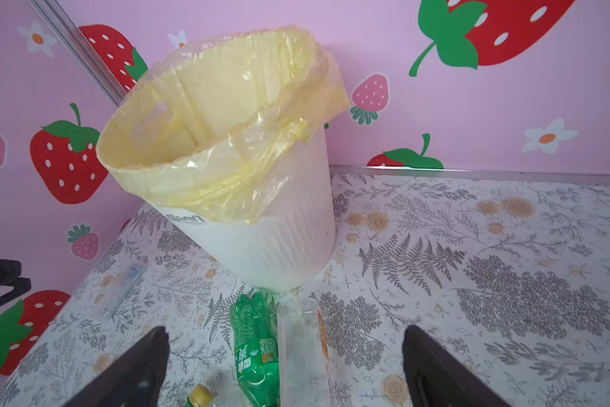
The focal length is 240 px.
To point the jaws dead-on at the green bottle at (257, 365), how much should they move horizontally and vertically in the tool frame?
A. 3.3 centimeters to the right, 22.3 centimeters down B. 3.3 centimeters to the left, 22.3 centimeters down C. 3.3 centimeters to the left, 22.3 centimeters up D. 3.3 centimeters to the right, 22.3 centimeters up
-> B.
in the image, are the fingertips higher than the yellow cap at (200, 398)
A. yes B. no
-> A.
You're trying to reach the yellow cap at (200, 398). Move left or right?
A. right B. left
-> B.
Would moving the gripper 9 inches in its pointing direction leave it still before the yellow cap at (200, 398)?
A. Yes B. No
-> B.
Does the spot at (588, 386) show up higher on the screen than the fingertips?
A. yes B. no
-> B.
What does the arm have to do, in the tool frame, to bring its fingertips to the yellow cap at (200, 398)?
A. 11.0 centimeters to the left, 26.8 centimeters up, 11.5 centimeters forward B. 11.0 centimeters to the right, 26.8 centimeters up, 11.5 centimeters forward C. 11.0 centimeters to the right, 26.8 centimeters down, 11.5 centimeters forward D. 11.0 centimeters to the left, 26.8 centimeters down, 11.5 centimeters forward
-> D.
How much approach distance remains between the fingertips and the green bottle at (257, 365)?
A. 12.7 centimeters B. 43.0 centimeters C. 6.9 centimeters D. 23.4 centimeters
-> A.
